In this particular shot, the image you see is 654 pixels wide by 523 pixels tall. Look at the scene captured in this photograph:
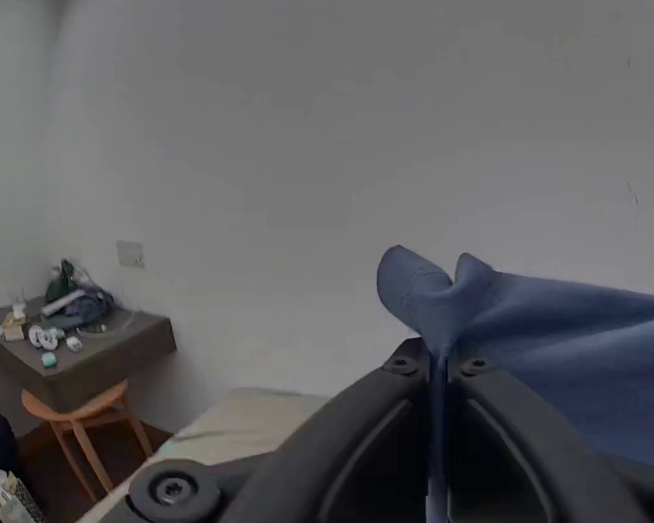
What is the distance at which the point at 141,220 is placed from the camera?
1.419 meters

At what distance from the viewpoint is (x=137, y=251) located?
1464mm

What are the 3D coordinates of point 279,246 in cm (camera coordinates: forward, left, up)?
(119.7, 15.2, 4.4)

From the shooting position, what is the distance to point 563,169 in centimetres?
83.2

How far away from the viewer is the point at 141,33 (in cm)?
127.5

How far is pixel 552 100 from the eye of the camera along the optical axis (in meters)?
0.800

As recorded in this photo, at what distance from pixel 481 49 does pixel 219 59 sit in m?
0.875

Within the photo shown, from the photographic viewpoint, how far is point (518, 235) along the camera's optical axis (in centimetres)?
92.1

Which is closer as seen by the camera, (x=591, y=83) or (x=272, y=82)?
(x=591, y=83)

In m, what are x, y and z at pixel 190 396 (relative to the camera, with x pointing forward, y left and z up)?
(1.541, 0.614, -0.590)

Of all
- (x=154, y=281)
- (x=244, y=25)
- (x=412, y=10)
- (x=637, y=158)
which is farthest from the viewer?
(x=154, y=281)

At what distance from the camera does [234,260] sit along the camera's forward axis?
1.275 meters

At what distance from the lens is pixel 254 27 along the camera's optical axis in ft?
3.539

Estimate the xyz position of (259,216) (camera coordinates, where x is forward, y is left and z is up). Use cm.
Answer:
(120.1, 21.9, 13.5)

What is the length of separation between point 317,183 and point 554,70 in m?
0.767

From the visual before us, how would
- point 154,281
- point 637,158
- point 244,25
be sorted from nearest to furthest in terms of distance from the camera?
1. point 637,158
2. point 244,25
3. point 154,281

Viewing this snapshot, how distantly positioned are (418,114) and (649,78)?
0.704 metres

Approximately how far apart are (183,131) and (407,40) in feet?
2.761

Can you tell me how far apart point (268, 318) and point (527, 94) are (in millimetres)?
1072

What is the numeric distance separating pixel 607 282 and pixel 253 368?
121.2 centimetres

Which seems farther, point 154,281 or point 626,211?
point 154,281

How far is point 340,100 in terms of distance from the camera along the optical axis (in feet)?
3.356

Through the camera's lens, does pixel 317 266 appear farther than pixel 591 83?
Yes
